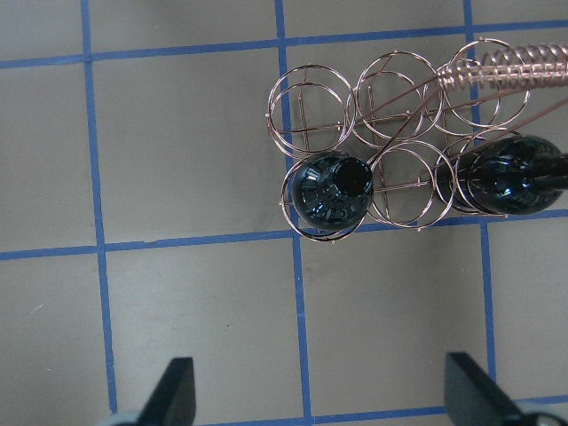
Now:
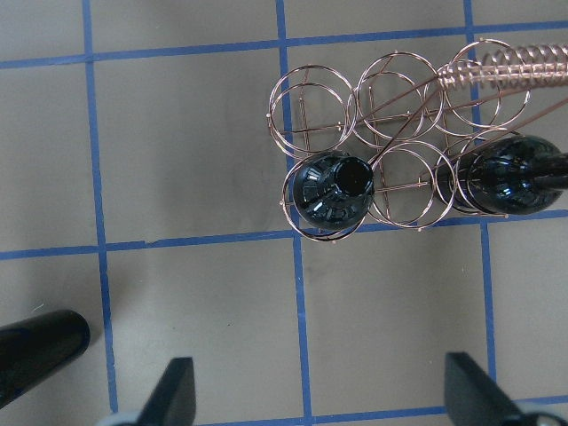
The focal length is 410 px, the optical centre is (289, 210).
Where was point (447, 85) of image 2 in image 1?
[446, 85]
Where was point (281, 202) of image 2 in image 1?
[280, 202]
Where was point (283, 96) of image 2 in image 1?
[282, 95]
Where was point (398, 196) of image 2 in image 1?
[398, 196]
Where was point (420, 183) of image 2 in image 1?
[419, 183]
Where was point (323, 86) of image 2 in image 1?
[322, 86]
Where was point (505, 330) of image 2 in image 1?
[505, 330]
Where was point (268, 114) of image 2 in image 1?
[267, 114]
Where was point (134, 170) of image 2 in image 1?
[133, 170]
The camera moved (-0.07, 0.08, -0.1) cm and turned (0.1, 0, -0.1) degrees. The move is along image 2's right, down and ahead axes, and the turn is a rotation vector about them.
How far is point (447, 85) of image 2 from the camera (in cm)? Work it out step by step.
Same point in image 1: (446, 85)
Lens distortion: small
Corrected for the turn = (446, 85) rotated by (-0.1, 0, 0.1) degrees = (446, 86)
Shift in x = 446 - 447 = -1 px, too small to triangulate
Estimated depth: about 20.4 cm
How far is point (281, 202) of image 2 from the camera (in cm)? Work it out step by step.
Same point in image 1: (280, 202)
Lens distortion: small
Corrected for the turn = (280, 202) rotated by (-0.1, 0, 0.1) degrees = (280, 203)
Shift in x = 280 - 281 = -1 px, too small to triangulate
Estimated depth: about 50.7 cm
